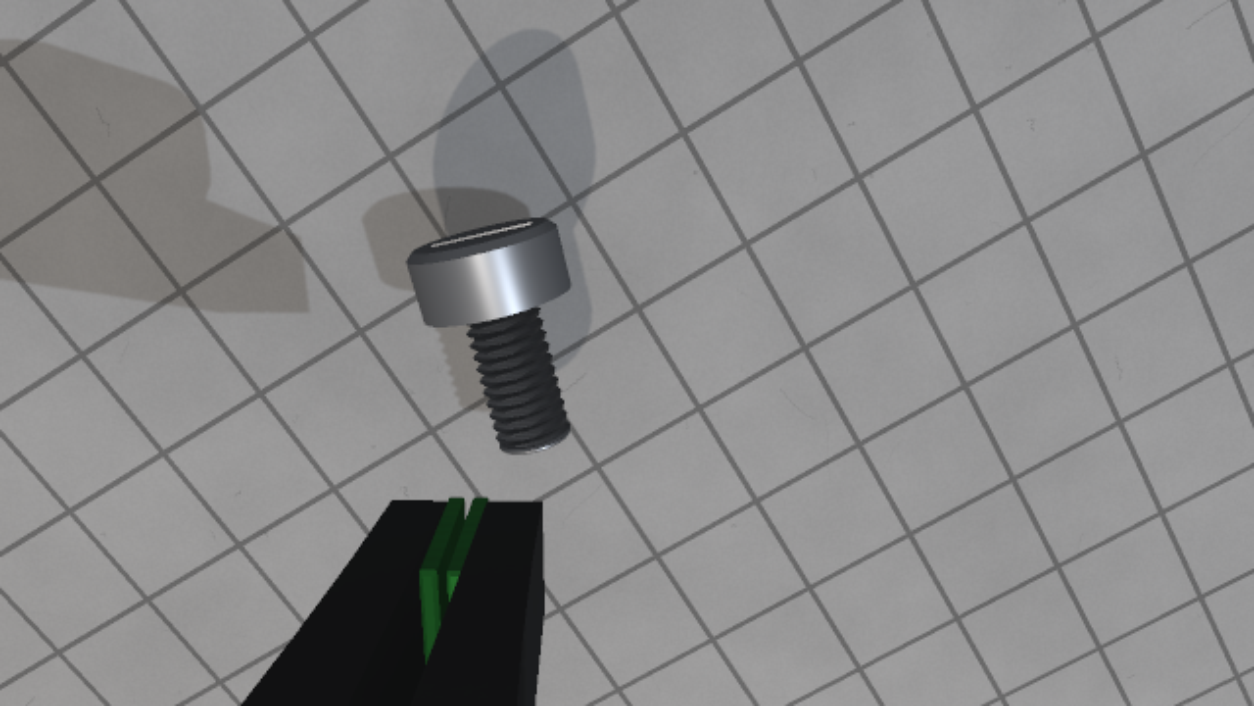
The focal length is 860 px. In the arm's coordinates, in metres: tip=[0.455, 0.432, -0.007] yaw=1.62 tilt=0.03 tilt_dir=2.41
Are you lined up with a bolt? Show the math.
Bolt: at (508, 342)
Going straight down, the gripper lands at: (517, 391)
Offset right in the picture: about -0.002 m
Offset up in the picture: about 0.010 m
Picture right, in the arm's axes = (cos(yaw), sin(yaw)) = (cos(1.62), sin(1.62)) = (-0.049, 0.999)
Picture up, in the arm's axes = (-sin(yaw), cos(yaw)) = (-0.999, -0.049)
Move = offset right * picture right + offset up * picture up = -0.002 * (-0.049, 0.999) + 0.010 * (-0.999, -0.049) = (-0.010, -0.002) m
Target = tip + move = (0.455, 0.432) + (-0.010, -0.002) = (0.445, 0.430) m
Distance to move = sqrt((-0.010)^2 + (-0.002)^2) = 0.010 m
Lined up (within 0.02 m)? 0.010 < 0.02, so yes
